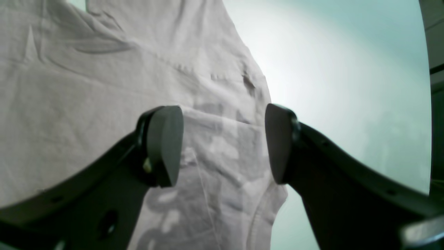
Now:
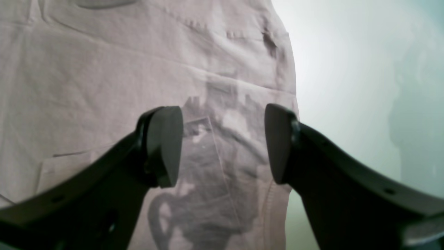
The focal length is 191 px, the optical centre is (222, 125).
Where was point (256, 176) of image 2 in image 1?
[239, 209]
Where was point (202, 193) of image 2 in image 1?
[186, 228]
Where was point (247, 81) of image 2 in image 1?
[229, 118]
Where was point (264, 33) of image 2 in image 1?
[244, 76]
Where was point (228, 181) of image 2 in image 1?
[212, 214]
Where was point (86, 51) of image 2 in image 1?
[80, 91]
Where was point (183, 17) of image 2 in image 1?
[172, 62]
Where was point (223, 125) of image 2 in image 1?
[207, 158]
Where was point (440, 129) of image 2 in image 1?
[406, 159]
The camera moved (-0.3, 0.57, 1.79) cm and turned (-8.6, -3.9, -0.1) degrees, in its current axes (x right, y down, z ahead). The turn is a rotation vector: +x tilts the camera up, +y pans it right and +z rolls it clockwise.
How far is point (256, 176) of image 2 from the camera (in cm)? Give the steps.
Match in image 1: (239, 209)
Lens distortion: small
Corrected for the turn = (239, 209) rotated by (8.6, 3.9, 0.1) degrees = (251, 177)
Shift in x = 251 - 256 = -5 px, too small to triangulate
Depth: about 23.4 cm
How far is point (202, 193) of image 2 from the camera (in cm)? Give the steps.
Match in image 1: (186, 228)
Lens distortion: small
Corrected for the turn = (186, 228) rotated by (8.6, 3.9, 0.1) degrees = (201, 193)
Shift in x = 201 - 202 = -1 px, too small to triangulate
Depth: about 21.7 cm
